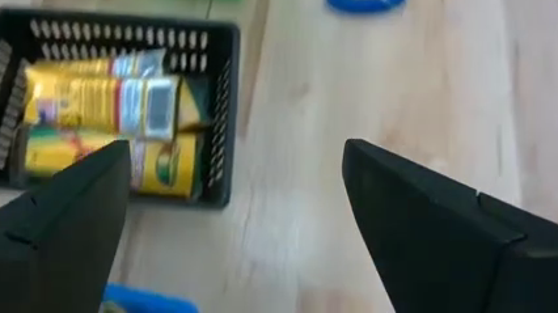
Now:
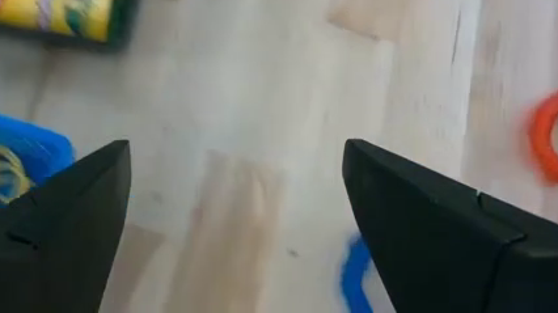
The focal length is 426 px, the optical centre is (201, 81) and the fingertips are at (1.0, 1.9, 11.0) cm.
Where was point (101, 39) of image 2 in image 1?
[186, 190]
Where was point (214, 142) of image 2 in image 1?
[302, 276]
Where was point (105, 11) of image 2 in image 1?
[190, 162]
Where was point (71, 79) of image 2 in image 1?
[166, 232]
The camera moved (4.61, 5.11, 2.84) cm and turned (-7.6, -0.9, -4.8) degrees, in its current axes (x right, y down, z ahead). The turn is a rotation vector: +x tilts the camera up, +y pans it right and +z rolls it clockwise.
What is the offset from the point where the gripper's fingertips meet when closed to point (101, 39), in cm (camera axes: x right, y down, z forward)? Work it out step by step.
In image 1: (186, 190)
Lens distortion: small
Corrected for the turn = (186, 190) rotated by (7.6, 0.9, 4.8) degrees = (186, 130)
Disparity in y = 130 - 39 = 91 px
Pixels from centre = 130 - 81 = 49 px
Depth = (focal length · move down - pixels from centre · move ahead) / disparity = (426 · 5.11 - 49 · 2.84) / 91 = (2176.86 - 139.16) / 91 = 2037.7 / 91 = 22.4 cm
Right of the camera = (x - centre x) · depth / focal length = (101 - 201) · 22.4 / 426 = -5.3 cm
Down from the camera = (y - centre y) · depth / focal length = (39 - 81) · 22.4 / 426 = -2.2 cm
From the fingertips = (right, down, depth) - fingertips = (-5.3, -2.2, 22.4) - (1.0, 1.9, 11.0) = (-6.3, -4.1, 11.4) cm
Would the fingertips close on that exact spot? no
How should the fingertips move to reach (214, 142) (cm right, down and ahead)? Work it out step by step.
In image 1: (302, 276)
Lens distortion: small
Corrected for the turn = (302, 276) rotated by (7.6, 0.9, 4.8) degrees = (290, 219)
Disparity in y = 219 - 142 = 77 px
Pixels from centre = 219 - 81 = 138 px
Depth = (focal length · move down - pixels from centre · move ahead) / disparity = (426 · 5.11 - 138 · 2.84) / 77 = (2176.86 - 391.92) / 77 = 1784.94 / 77 = 23.2 cm
Right of the camera = (x - centre x) · depth / focal length = (214 - 201) · 23.2 / 426 = 0.7 cm
Down from the camera = (y - centre y) · depth / focal length = (142 - 81) · 23.2 / 426 = 3.3 cm
From the fingertips = (right, down, depth) - fingertips = (0.7, 3.3, 23.2) - (1.0, 1.9, 11.0) = (-0.3, 1.4, 12.2) cm
Would the fingertips close on that exact spot? no
